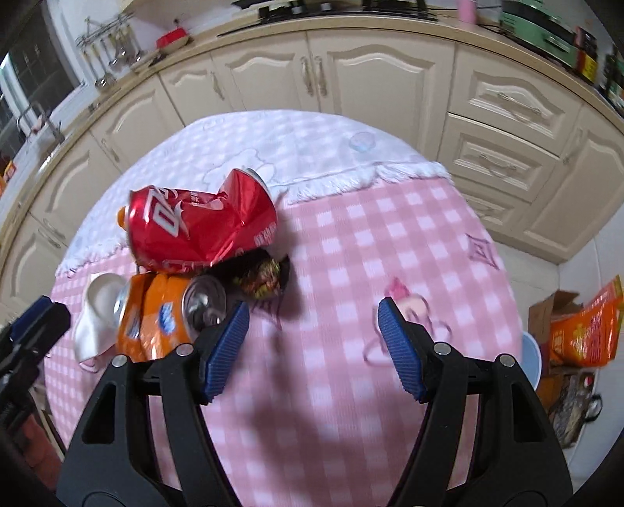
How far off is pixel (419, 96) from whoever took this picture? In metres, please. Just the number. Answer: 0.535
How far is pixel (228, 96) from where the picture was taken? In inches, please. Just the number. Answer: 31.7
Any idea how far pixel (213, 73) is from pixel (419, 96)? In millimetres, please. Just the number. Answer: 748
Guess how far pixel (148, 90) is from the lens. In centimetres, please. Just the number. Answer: 77.2
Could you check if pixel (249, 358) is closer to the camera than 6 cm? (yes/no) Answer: No
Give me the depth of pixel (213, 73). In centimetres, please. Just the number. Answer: 71.1
